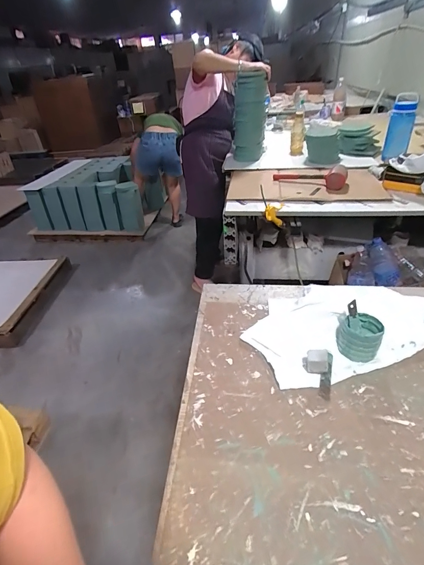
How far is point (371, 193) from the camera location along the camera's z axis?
1334 millimetres

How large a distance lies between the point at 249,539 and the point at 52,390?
1.59 metres

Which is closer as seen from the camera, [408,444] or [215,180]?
[408,444]

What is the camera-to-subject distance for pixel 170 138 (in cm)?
263.1

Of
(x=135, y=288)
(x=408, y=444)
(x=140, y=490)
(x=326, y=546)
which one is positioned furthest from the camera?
(x=135, y=288)

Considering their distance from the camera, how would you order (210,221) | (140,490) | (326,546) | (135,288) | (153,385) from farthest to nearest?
(135,288) → (210,221) → (153,385) → (140,490) → (326,546)

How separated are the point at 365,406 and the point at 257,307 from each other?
285 mm

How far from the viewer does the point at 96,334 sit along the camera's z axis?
2.08 m

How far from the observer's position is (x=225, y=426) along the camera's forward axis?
0.49 m

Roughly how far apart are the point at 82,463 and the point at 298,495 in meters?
1.27

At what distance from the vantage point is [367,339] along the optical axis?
54.2cm

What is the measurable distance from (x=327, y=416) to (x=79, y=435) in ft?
4.47

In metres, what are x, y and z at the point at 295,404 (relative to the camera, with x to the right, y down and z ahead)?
(0.132, 0.193, 0.516)

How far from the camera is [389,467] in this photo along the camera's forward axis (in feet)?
1.44

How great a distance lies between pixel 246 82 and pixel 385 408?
1584 mm

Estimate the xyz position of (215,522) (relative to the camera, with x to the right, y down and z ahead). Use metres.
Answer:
(0.003, 0.290, 0.393)

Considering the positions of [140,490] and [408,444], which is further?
[140,490]

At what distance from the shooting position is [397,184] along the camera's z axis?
50.70 inches

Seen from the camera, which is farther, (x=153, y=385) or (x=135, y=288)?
(x=135, y=288)

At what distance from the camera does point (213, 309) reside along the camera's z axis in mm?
719

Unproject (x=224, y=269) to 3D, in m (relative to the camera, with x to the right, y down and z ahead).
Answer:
(0.091, -0.102, 2.381)

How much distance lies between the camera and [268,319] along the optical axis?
664mm

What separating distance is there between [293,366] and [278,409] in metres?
0.09
